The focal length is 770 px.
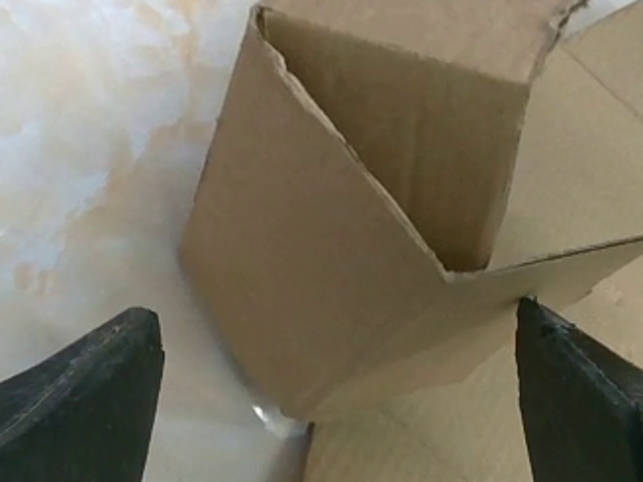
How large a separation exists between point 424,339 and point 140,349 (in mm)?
55

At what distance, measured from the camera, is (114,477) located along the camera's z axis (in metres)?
0.120

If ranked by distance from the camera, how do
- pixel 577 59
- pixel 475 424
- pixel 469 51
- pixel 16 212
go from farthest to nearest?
1. pixel 577 59
2. pixel 475 424
3. pixel 16 212
4. pixel 469 51

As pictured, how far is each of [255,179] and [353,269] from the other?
0.084 ft

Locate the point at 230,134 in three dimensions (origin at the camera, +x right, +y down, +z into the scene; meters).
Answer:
(-0.017, -0.020, 0.144)

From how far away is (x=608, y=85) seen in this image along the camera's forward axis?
304 mm

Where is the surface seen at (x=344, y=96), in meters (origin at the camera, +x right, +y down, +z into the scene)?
(0.004, -0.024, 0.125)

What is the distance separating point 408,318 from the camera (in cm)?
13.6

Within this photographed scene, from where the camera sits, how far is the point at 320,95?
0.127 metres

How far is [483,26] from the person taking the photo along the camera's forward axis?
0.118 meters

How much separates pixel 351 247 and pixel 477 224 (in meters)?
0.023

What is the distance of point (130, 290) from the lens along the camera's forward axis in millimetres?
196

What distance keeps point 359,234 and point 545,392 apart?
0.041 metres

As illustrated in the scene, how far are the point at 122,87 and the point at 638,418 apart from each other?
17.2 cm

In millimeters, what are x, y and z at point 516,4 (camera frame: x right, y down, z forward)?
(31, -38, 121)

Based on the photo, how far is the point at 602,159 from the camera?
0.284m

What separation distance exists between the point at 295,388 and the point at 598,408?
8.9 centimetres

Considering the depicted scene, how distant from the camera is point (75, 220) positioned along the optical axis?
19.7 cm

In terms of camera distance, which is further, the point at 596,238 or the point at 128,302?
the point at 596,238

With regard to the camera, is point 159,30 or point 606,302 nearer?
point 159,30

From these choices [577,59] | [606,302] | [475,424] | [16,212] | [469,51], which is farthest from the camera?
[577,59]

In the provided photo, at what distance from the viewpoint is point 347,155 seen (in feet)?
0.413
